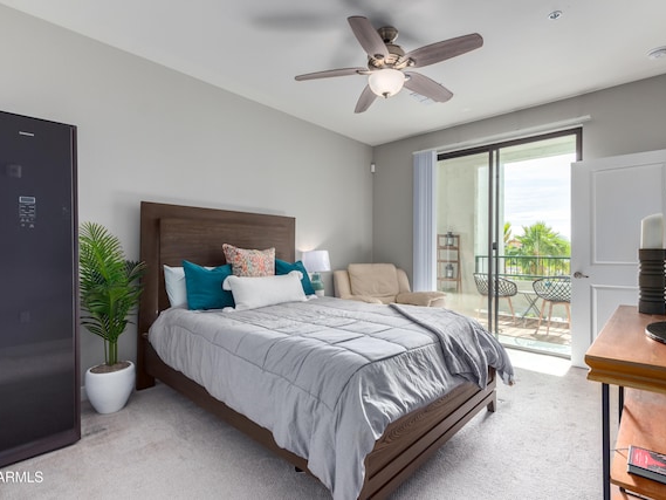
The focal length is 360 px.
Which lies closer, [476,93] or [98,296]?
[98,296]

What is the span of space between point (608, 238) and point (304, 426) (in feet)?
10.6

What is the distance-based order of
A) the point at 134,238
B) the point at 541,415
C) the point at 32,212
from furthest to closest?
the point at 134,238
the point at 541,415
the point at 32,212

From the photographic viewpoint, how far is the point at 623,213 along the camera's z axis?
3152 millimetres

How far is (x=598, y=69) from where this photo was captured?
9.85 feet

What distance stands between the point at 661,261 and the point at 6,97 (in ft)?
12.3

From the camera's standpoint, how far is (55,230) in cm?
203

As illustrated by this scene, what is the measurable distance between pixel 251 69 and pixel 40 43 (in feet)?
4.72

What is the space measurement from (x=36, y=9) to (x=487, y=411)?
403cm

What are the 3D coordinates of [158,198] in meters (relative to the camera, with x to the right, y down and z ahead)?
(-1.48, -0.44, 3.03)

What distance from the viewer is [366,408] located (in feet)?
4.47

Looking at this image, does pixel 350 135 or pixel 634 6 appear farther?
pixel 350 135

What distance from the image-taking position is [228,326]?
217 cm

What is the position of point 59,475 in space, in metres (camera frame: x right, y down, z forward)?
(-1.36, 1.12, 1.77)

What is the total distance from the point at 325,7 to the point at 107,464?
9.46 ft

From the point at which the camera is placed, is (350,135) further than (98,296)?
Yes

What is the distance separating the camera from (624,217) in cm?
314

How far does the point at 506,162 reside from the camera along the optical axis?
4.27 metres

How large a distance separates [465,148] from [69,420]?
453 centimetres

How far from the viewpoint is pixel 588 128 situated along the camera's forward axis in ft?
11.3

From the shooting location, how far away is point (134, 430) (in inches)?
86.5

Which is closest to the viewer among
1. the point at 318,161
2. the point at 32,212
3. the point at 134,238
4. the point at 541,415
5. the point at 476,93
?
the point at 32,212

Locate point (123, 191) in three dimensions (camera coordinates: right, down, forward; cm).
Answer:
(-165, -46, 282)
